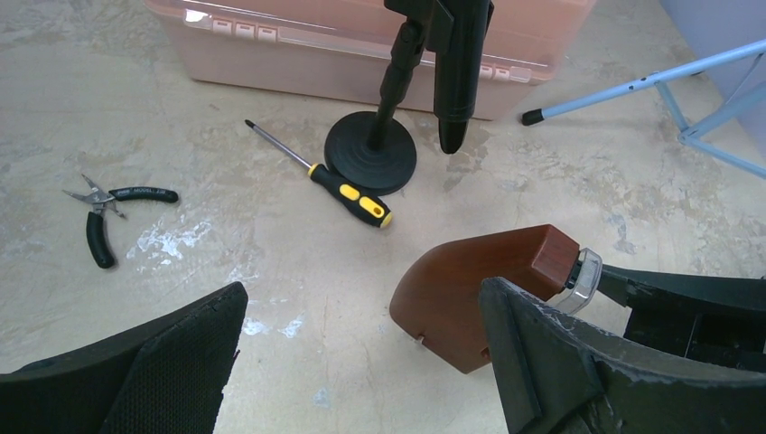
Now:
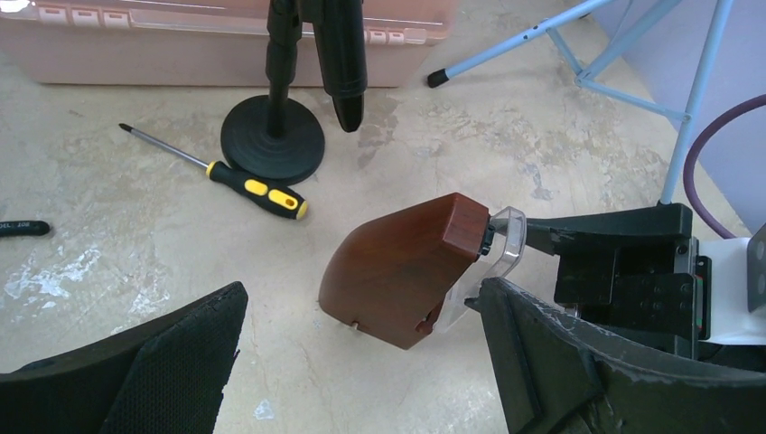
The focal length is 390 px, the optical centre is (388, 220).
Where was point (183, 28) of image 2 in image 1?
[317, 46]
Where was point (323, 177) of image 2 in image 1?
[409, 194]
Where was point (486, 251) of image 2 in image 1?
[571, 285]
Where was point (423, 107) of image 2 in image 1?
[514, 142]
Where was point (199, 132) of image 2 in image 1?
[307, 136]
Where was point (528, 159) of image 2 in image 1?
[615, 209]
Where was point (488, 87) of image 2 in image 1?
[582, 132]
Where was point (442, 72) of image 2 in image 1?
[538, 112]
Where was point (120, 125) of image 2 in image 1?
[245, 121]
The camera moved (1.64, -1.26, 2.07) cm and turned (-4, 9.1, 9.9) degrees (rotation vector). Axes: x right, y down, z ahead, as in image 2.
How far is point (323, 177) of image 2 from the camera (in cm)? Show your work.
Match in image 1: (409, 194)
Lens distortion: small
With the camera's turn undone = (409, 194) rotated by (4, -9.1, -9.9) degrees = (340, 168)
Shift in x = 340 − 323 = 17 px
Pixels from centre = 340 − 388 = -48 px
Depth = (focal length × move right − pixels from centre × move ahead) ÷ shift = (390 × 1.64 − (-48) × 2.07) ÷ 17 = (639.6 − (-99.36)) ÷ 17 = 738.96 ÷ 17 = 43.5 cm
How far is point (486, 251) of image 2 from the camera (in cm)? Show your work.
Match in image 1: (571, 285)
Lens distortion: small
With the camera's turn undone = (571, 285) rotated by (4, -9.1, -9.9) degrees = (505, 229)
Shift in y = 229 − 251 = -22 px
Pixels from centre = 229 − 220 = 9 px
Depth = (focal length × move down − pixels from centre × move ahead) ÷ shift = (390 × (-1.26) − 9 × 2.07) ÷ (-22) = (-491.4 − 18.63) ÷ (-22) = -510.03 ÷ (-22) = 23.2 cm
